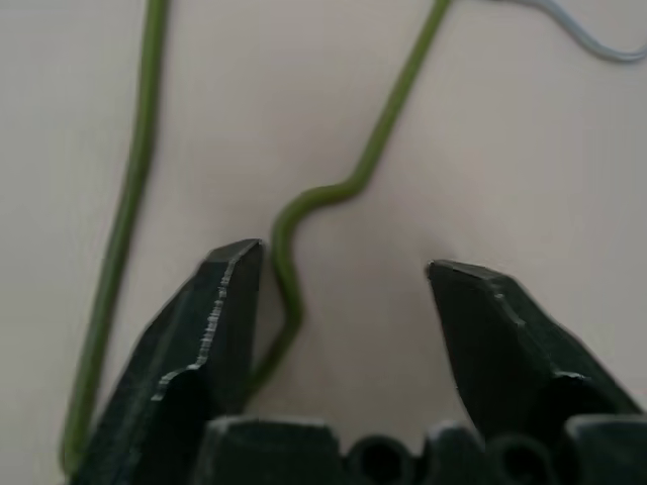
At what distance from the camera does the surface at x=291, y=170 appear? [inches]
~4.4 in.
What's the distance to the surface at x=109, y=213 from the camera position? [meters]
~0.098 m.
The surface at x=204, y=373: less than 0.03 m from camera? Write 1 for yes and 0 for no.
0
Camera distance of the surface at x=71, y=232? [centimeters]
~9.5 cm.
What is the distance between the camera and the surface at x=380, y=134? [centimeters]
~12.1 cm.
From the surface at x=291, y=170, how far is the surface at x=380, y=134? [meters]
~0.031 m.
